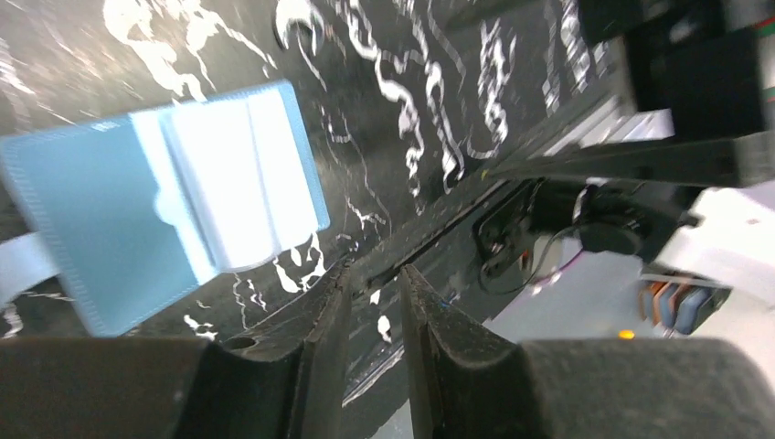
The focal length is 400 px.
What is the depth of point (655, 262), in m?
0.339
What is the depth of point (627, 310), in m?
0.643
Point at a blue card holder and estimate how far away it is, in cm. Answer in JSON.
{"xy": [117, 192], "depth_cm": 20.7}
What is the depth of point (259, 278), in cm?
27.5
